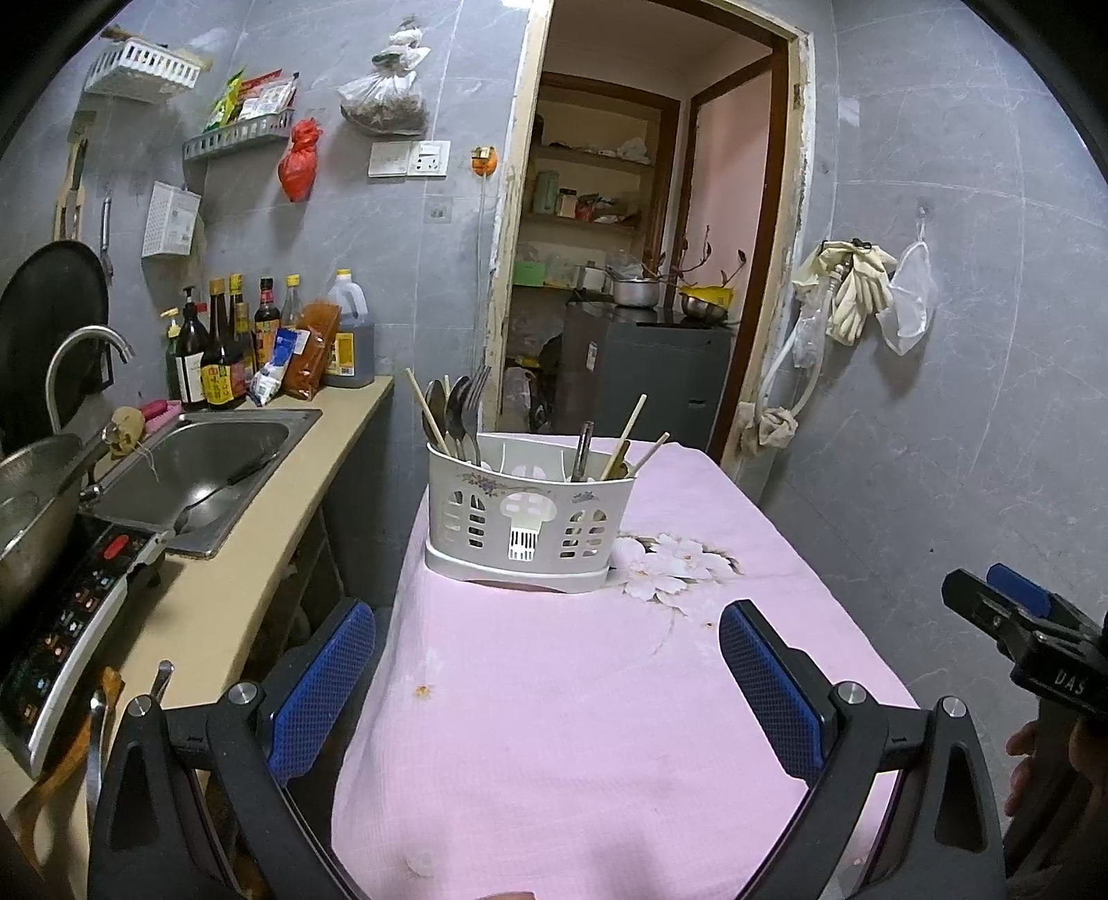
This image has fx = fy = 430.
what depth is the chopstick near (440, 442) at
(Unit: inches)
14.2 inches.
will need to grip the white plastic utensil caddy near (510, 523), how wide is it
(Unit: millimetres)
175 millimetres.
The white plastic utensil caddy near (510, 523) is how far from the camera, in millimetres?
368 millimetres.
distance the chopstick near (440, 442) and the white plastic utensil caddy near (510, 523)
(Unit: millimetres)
93 millimetres.
